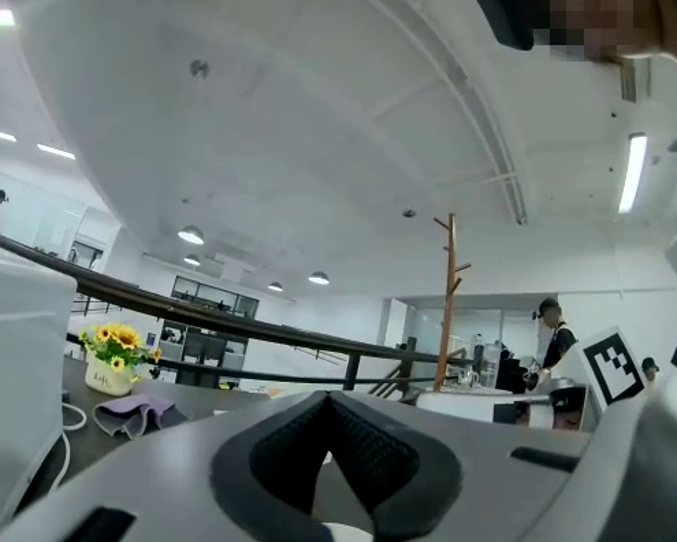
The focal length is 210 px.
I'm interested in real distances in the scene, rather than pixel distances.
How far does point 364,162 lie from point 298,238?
9.747ft

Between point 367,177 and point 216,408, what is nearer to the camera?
point 216,408

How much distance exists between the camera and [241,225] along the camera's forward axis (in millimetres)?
5123

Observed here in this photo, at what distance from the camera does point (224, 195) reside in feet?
13.338

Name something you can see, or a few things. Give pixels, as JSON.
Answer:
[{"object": "purple cloth", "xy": [133, 412]}, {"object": "flower pot", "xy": [112, 352]}]

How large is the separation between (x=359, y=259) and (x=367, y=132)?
3.246 meters

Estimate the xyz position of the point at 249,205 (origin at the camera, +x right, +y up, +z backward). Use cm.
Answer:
(-199.4, 151.2, -441.5)

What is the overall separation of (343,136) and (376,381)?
296.1cm

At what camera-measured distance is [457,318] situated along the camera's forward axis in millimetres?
4868

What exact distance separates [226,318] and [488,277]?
4004 mm

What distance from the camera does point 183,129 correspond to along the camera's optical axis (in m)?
2.490

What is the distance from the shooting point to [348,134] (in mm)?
2631

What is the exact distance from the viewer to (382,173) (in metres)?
3.197

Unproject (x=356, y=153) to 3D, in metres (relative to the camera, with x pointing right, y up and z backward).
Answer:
(0.277, 1.752, -2.930)

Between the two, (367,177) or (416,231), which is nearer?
(367,177)

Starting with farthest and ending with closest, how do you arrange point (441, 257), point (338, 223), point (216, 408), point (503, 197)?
point (338, 223)
point (441, 257)
point (503, 197)
point (216, 408)

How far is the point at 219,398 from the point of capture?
19.74 inches

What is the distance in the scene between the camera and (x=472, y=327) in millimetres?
4560
